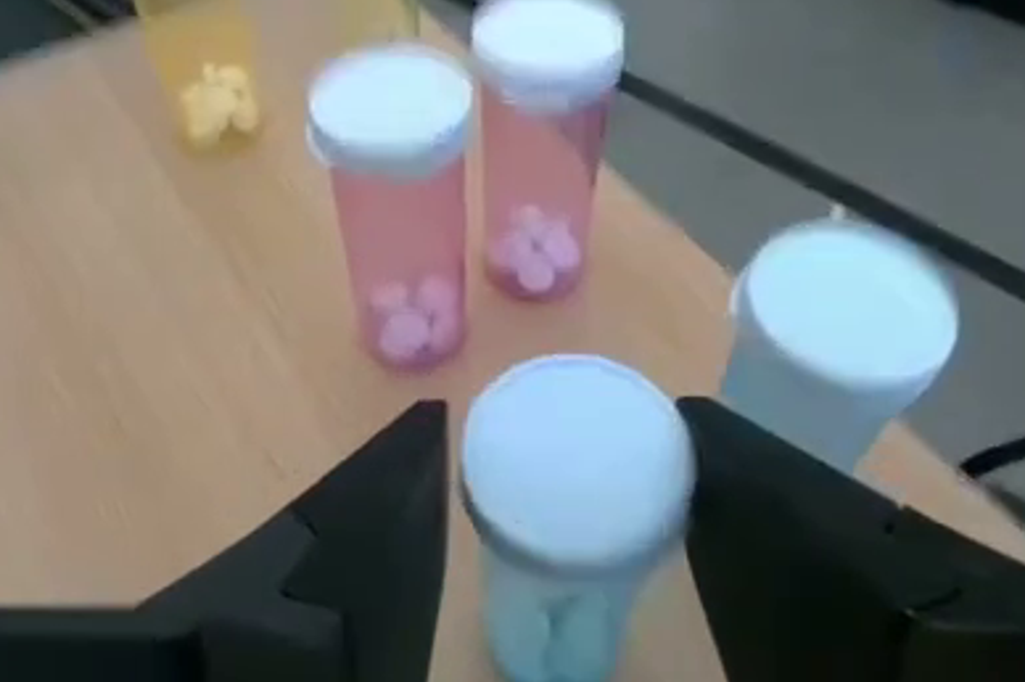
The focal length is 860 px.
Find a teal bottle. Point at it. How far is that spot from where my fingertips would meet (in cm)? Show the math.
Where the fingertips would meet: pixel (559, 431), depth ≈ 10.9 cm
Teal bottle: pixel (577, 498), depth ≈ 9.2 cm
Forward = object depth − fingertip depth = 9.2 − 10.9 = -1.7 cm
Right of the fingertips ≈ 0.0 cm
Down from the fingertips ≈ 0.4 cm
Distance = √(forward² + right² + down²) = √((-1.7)² + 0.0² + 0.4²) = 1.7 cm
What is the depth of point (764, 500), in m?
0.079
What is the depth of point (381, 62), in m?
0.143
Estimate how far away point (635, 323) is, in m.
0.184
